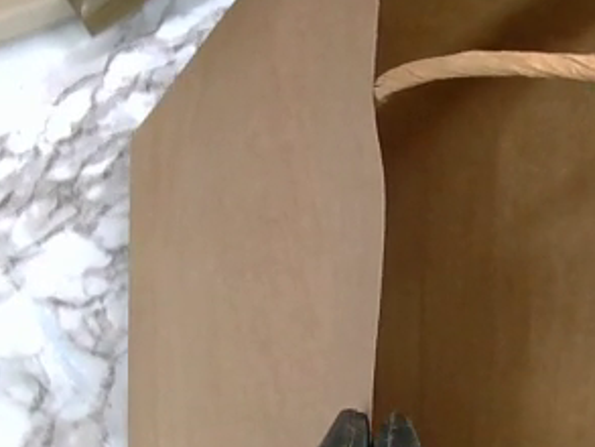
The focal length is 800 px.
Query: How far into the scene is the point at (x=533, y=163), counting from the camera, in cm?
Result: 29.5cm, roughly.
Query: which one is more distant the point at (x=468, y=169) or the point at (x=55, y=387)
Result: The point at (x=55, y=387) is the more distant one.
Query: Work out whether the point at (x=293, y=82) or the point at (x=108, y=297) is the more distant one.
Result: My answer is the point at (x=108, y=297).
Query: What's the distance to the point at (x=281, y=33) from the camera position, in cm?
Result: Depth: 23.1cm.
